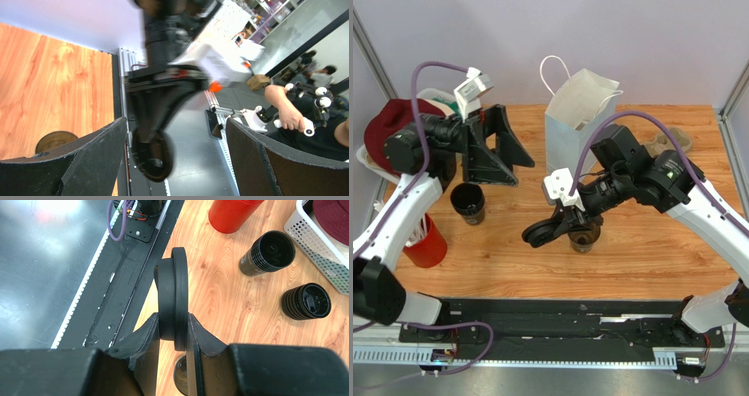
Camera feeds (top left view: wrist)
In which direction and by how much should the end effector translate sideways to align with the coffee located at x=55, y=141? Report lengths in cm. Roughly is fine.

left by 30 cm

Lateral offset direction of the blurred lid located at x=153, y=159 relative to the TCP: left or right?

left

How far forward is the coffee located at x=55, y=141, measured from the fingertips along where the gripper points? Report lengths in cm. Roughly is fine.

12 cm

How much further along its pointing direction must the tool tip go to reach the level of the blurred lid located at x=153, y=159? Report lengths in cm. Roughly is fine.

2 cm

